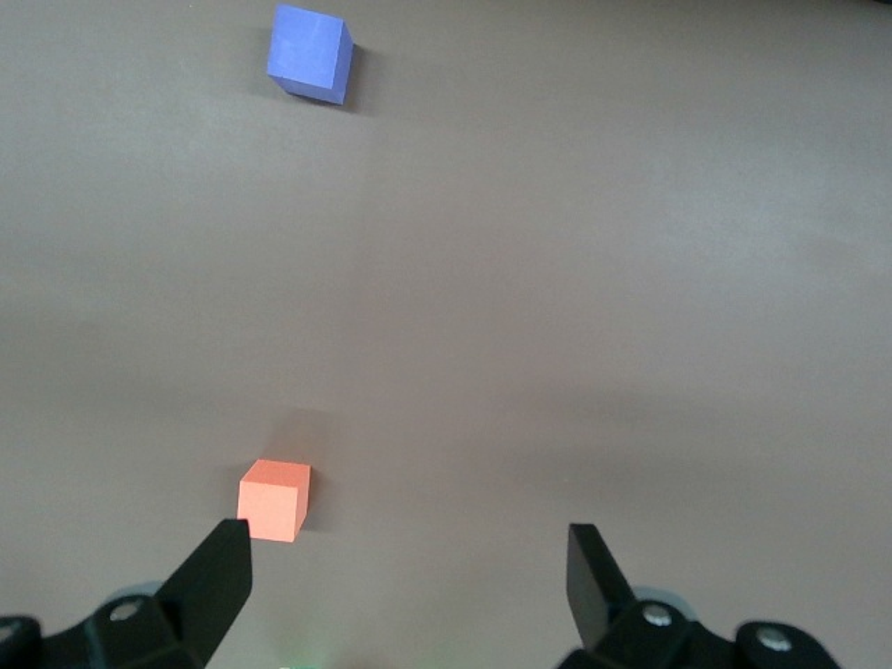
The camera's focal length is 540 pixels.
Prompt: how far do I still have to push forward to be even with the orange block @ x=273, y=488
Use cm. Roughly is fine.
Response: about 38 cm

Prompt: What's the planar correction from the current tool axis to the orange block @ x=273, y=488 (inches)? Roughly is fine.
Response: 7 in left and 6 in down

